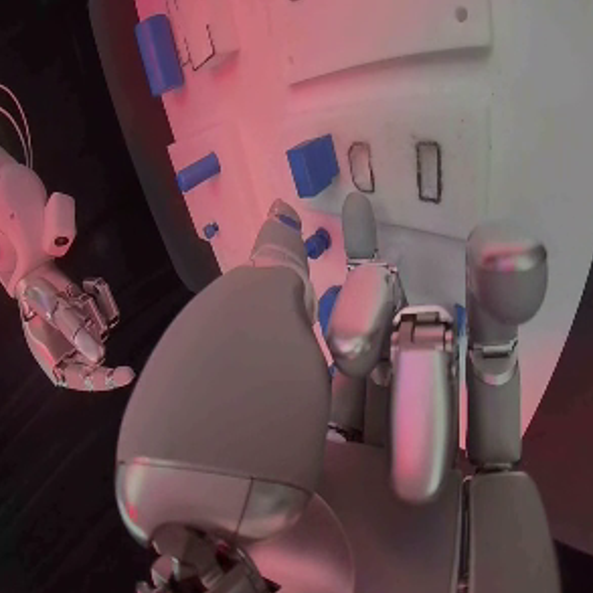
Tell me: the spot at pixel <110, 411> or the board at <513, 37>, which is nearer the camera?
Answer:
Should be the board at <513, 37>.
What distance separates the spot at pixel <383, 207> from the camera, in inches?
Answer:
That's 5.4 inches.
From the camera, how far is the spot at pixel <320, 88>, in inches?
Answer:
About 5.2 inches.
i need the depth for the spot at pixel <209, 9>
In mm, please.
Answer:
Roughly 137 millimeters from the viewpoint.
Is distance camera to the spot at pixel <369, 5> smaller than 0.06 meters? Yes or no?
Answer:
No
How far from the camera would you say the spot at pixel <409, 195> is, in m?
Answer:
Looks like 0.122 meters.
